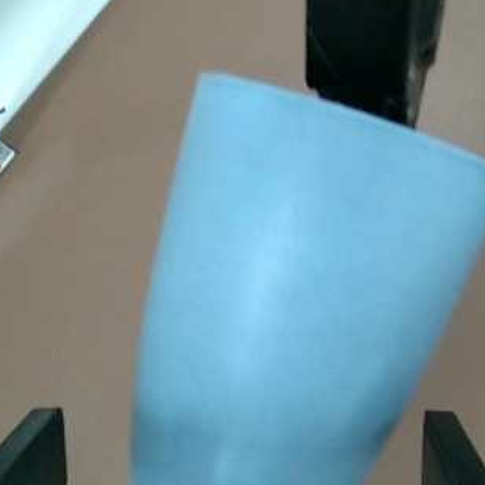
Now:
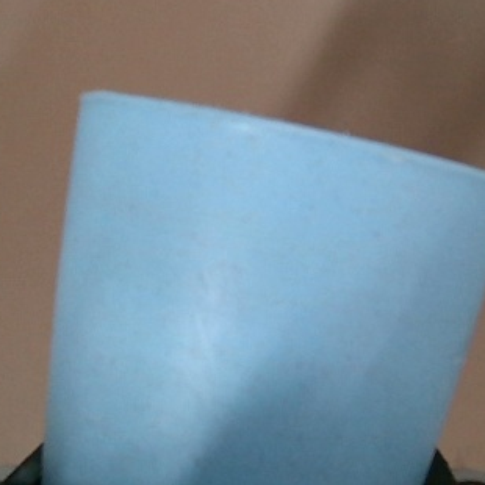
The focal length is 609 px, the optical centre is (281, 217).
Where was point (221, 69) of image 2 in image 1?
hidden
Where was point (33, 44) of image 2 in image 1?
[36, 234]
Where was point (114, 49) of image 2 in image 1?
[104, 240]
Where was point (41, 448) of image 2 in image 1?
on the gripper
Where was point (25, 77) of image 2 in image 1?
[26, 261]
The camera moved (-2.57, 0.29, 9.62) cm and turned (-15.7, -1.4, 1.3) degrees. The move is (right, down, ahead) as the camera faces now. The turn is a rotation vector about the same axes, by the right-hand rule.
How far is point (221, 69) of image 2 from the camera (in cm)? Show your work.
Match in image 1: hidden, so can't triangulate
Depth ≈ 56.4 cm
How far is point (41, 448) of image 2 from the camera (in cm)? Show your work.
Match in image 1: it moves with the camera, so can't triangulate
Depth ≈ 12.4 cm
